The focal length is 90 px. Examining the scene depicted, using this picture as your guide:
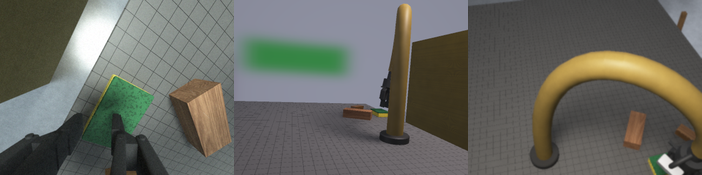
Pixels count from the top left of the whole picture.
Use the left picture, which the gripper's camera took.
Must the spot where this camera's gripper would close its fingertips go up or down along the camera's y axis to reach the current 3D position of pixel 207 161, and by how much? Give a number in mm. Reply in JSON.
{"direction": "down", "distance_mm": 136}

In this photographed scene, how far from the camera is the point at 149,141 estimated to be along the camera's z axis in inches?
7.01

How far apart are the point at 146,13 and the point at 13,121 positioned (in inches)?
55.38

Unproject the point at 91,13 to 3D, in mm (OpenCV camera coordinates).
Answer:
(-222, -636, 810)

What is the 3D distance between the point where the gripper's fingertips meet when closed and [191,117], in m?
0.131

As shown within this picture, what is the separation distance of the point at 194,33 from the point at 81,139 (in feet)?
0.780

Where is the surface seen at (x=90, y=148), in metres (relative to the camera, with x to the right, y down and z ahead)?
(-0.045, 0.104, 0.160)

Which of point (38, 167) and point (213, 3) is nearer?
point (38, 167)

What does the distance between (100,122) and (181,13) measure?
0.183 metres

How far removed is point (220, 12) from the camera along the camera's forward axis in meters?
0.136

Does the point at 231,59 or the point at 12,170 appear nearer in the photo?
the point at 12,170

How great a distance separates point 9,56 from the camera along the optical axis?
0.380 meters

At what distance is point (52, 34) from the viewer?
564 millimetres

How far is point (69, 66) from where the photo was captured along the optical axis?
0.889m

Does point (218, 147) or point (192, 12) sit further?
point (218, 147)

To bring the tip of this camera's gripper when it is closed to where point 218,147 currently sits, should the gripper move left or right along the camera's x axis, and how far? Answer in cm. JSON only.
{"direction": "right", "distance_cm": 19.4}

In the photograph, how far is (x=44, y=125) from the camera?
0.997m

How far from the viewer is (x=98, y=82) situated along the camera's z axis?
0.133 metres

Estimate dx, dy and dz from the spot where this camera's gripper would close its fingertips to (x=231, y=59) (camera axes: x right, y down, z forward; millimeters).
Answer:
(217, -88, 54)

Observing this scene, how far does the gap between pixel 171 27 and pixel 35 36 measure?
1.931 ft

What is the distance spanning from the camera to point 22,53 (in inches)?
16.88

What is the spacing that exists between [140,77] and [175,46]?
67 mm

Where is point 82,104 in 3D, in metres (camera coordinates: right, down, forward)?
(-0.051, 0.025, 0.137)

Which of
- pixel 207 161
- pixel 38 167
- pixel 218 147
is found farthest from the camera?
pixel 207 161

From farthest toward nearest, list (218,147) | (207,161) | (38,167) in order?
(207,161) → (218,147) → (38,167)

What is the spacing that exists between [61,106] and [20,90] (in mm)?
463

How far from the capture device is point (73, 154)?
157mm
